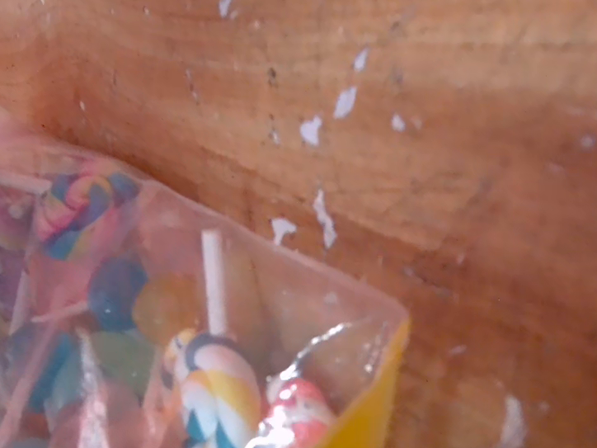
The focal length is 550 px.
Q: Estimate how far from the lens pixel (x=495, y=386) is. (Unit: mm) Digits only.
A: 69
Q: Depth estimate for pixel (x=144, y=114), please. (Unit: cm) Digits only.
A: 13.8
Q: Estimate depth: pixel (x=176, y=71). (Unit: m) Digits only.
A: 0.126
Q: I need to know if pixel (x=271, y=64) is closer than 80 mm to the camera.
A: No
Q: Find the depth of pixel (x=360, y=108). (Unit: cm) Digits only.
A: 8.7
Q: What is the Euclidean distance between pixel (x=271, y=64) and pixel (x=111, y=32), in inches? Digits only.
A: 2.6
